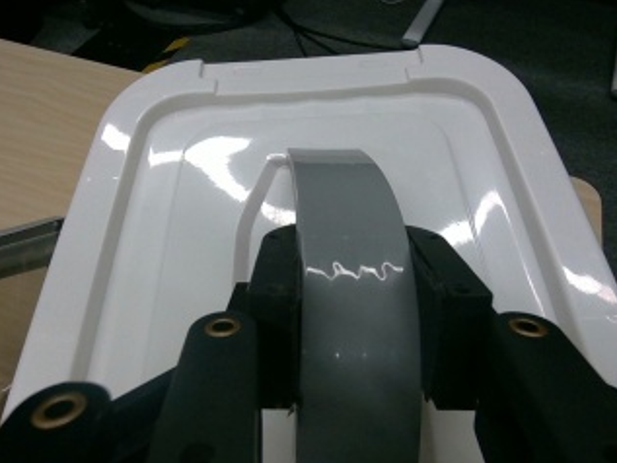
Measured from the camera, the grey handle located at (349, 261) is 3.4in away.
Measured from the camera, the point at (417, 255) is 3.6in away.
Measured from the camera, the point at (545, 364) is 2.4in away.
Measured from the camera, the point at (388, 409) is 3.1in away.
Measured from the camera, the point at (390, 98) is 8.6in away.
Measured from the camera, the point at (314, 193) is 4.3in away.
